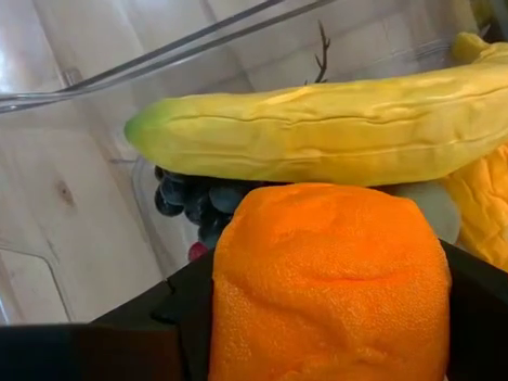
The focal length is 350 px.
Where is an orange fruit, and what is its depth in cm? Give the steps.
Position in the image: (329, 293)
Endpoints: (212, 287), (450, 287)
Apparent span = 450 - 212 = 238 px
Physical span ≈ 5.3 cm
Depth = focal length · physical span / apparent span = 350 · 5.3 / 238 = 7.8 cm
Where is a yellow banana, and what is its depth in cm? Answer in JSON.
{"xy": [335, 124], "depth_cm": 12.5}
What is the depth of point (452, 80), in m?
0.130
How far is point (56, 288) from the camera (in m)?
0.241
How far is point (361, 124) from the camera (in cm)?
12.5
